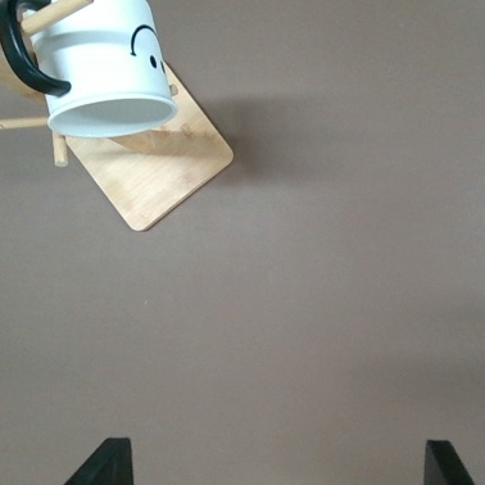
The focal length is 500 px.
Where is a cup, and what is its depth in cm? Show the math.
Position in the image: (98, 73)
Edges: (18, 78), (157, 40)
Size in the image = √((157 - 18)² + (78 - 40)²) = 144 px
Real size ≈ 9.6 cm
Depth = focal length · real size / size in the image = 500 · 9.6 / 144 = 33.3 cm
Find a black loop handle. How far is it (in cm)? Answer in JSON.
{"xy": [18, 0], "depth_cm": 30.2}
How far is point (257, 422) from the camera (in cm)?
64.0
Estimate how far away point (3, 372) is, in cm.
65.3
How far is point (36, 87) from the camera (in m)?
0.32
